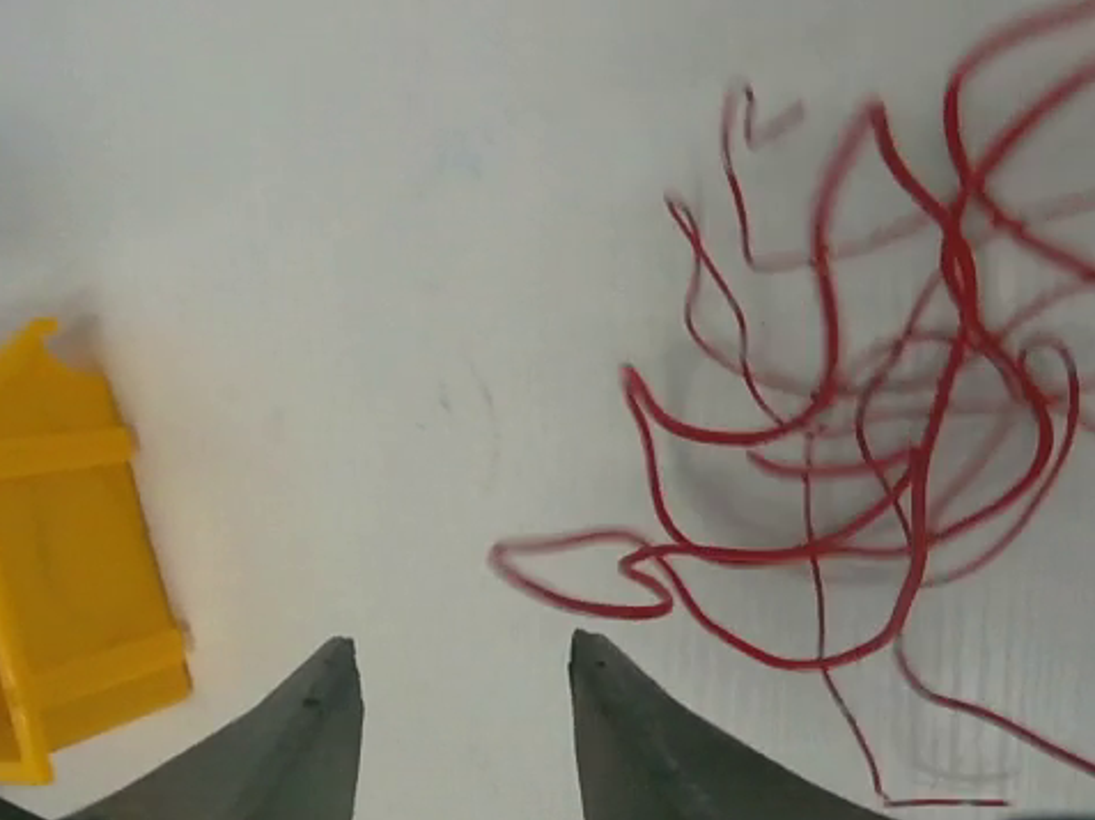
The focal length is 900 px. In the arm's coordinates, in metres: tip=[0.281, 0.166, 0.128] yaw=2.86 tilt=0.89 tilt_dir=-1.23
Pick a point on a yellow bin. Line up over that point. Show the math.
Yellow bin: at (74, 646)
Where the gripper would land: (723, 538)
Gap right in the image ≈ -0.241 m
Gap up in the image ≈ -0.062 m
Image right, in the arm's axes = (cos(yaw), sin(yaw)) = (cos(2.86), sin(2.86)) = (-0.961, 0.278)
Image up, in the arm's axes = (-sin(yaw), cos(yaw)) = (-0.278, -0.961)
Move = gap right · image right + gap up · image up = -0.241 · (-0.961, 0.278) + (-0.062) · (-0.278, -0.961) = (0.249, -0.007) m
Goal = tip + move = (0.281, 0.166) + (0.249, -0.007) = (0.530, 0.159) m
Length of the move = √(0.249² + (-0.007)²) = 0.249 m
Lined up to begin with (within 0.02 m)? 0.249 ≥ 0.02, so no
